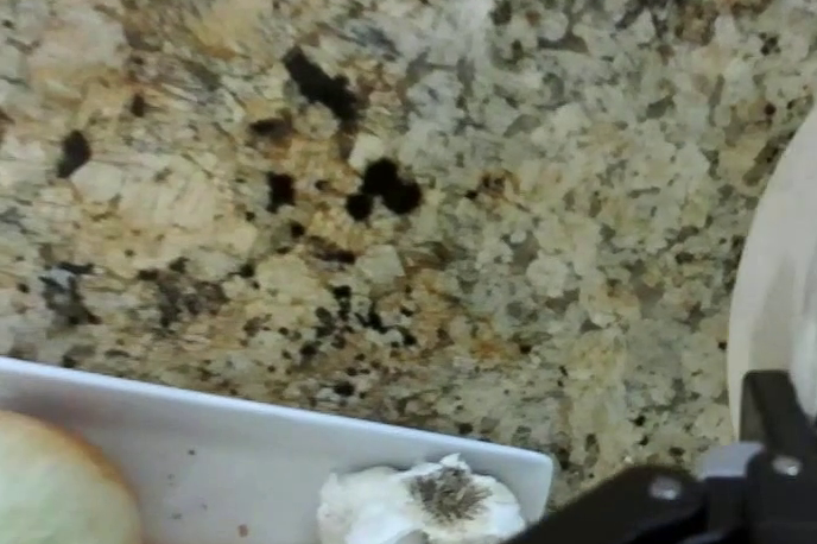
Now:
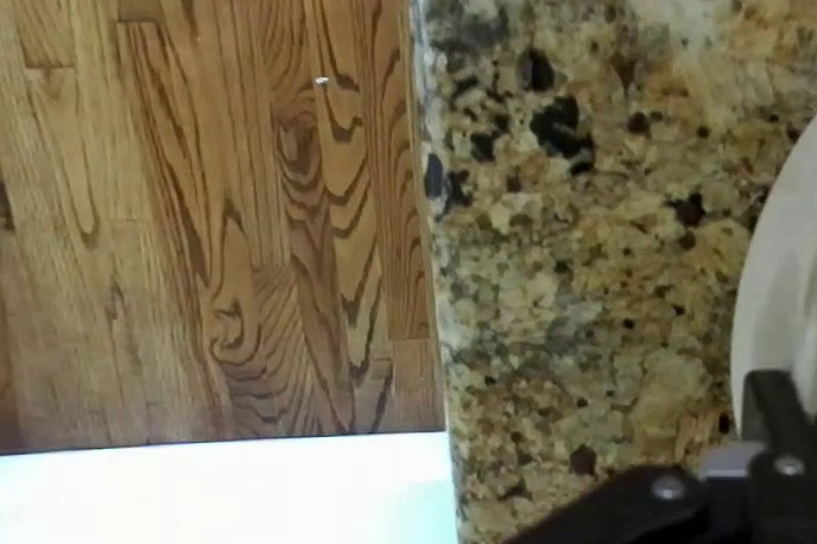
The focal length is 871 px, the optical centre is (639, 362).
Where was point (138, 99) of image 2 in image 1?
out of view
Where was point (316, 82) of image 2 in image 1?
out of view
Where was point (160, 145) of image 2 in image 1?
out of view
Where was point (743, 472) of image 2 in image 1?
on the gripper
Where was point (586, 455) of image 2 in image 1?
out of view
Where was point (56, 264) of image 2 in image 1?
out of view
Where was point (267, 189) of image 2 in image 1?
out of view
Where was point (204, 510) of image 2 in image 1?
out of view
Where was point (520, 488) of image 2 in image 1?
out of view
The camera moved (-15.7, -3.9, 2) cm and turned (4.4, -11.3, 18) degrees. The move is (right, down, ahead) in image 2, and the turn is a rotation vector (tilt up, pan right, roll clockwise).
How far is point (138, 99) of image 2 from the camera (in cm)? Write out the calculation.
In image 1: out of view, so can't triangulate
Estimated depth ≈ 112.2 cm
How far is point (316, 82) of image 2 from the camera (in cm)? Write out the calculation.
In image 1: out of view, so can't triangulate
Estimated depth ≈ 113.2 cm
